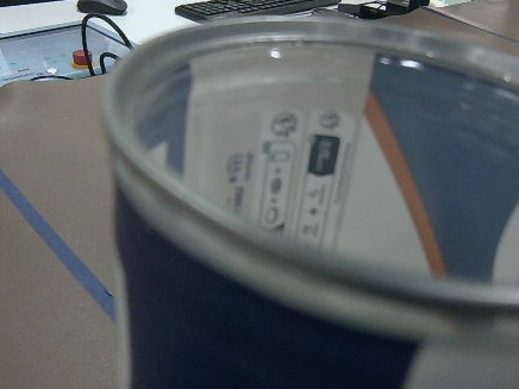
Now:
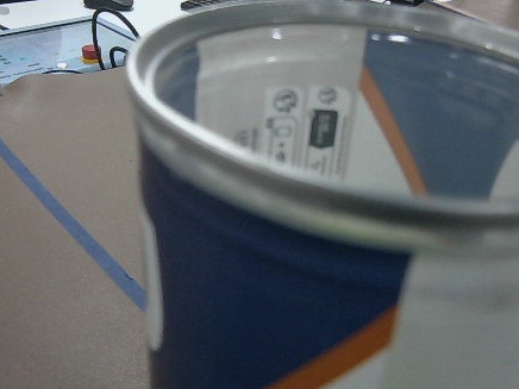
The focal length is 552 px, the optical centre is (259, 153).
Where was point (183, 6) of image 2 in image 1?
[177, 11]
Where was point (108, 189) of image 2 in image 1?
[92, 200]
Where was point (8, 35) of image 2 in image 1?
[0, 39]
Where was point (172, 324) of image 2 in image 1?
moved
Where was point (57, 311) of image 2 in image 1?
[33, 329]
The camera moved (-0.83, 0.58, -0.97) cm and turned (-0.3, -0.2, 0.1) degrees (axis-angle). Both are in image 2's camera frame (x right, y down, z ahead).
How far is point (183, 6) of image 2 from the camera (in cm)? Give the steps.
Match in image 1: (177, 11)
Lens distortion: small
With the camera's turn undone = (177, 11) rotated by (0.3, 0.2, -0.1) degrees = (179, 8)
Shift in x = 179 - 183 = -4 px, too small to triangulate
Estimated depth ≈ 124.5 cm
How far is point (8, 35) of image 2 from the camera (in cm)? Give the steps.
Match in image 1: (0, 39)
Lens distortion: small
With the camera's turn undone = (0, 39) rotated by (0.3, 0.2, -0.1) degrees = (2, 37)
Shift in x = 2 - 8 = -6 px, too small to triangulate
Estimated depth ≈ 92.6 cm
